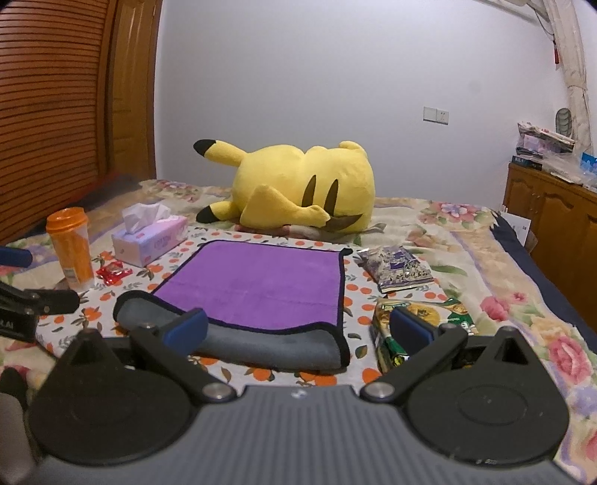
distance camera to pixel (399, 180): 1673 millimetres
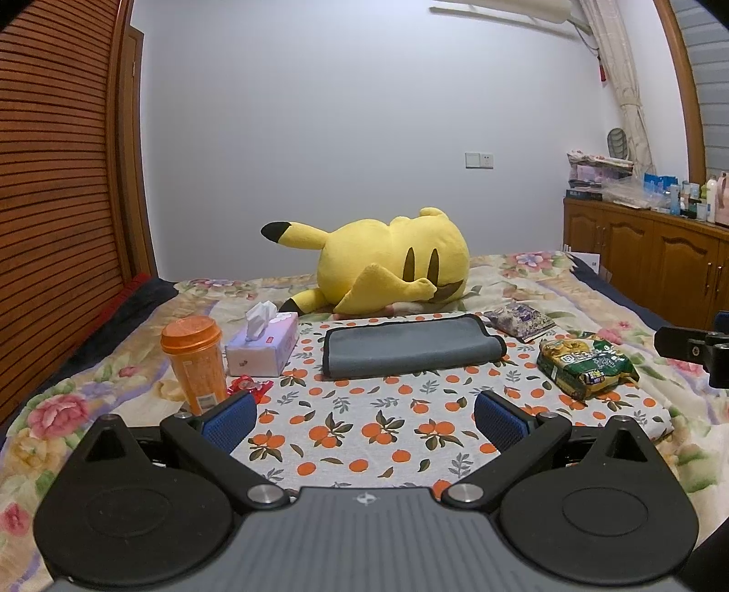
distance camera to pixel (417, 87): 1580 millimetres
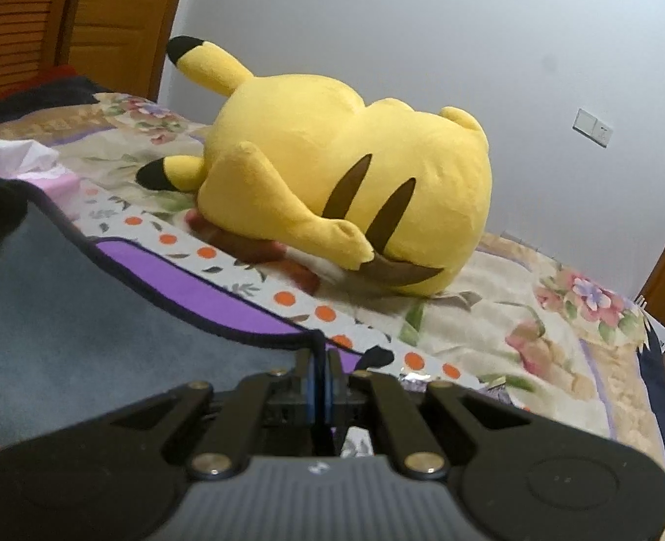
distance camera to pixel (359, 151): 404 millimetres
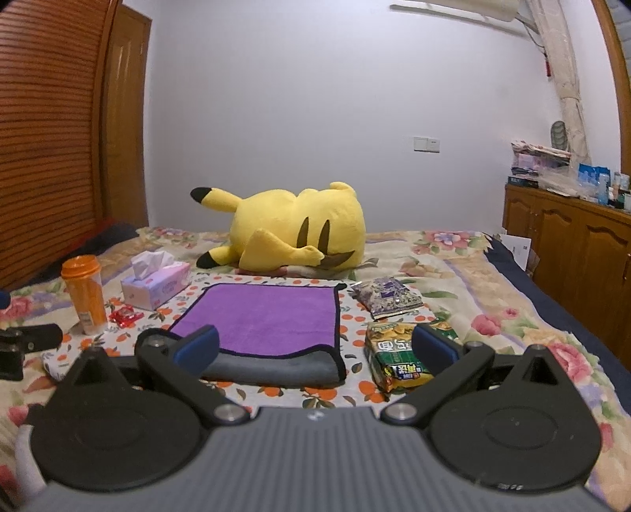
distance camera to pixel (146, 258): 533 millimetres
